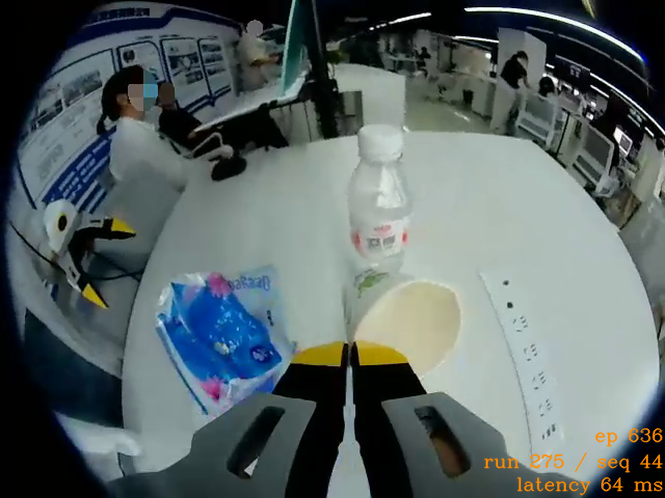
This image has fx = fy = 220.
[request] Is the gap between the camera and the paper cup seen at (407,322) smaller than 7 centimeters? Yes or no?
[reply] No
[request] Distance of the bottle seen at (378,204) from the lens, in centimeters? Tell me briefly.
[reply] It's about 16.5 centimeters away.
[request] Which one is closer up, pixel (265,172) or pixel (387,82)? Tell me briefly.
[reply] Pixel (265,172) is closest.
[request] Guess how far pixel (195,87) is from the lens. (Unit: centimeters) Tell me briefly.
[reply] Depth: 192.5 centimeters.
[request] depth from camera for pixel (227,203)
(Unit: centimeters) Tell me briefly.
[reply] Close to 39.5 centimeters.
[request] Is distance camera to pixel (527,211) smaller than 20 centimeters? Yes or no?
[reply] No
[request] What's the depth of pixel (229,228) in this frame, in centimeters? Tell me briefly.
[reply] Looks like 34.6 centimeters.
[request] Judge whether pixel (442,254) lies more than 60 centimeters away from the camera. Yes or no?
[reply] No
